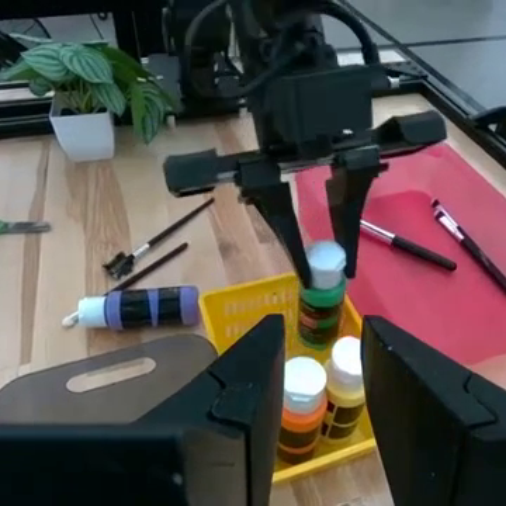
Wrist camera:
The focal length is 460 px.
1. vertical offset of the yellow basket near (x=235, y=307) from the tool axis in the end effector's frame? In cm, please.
11.7 cm down
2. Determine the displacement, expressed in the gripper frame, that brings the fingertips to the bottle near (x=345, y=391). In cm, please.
2.8 cm to the right, 12.2 cm down, 13.7 cm forward
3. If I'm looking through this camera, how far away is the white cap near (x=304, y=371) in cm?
26.6 cm
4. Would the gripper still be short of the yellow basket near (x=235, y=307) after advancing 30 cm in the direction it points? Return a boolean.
false
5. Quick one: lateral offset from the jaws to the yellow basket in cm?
4.9 cm to the left
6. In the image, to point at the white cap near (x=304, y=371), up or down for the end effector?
down
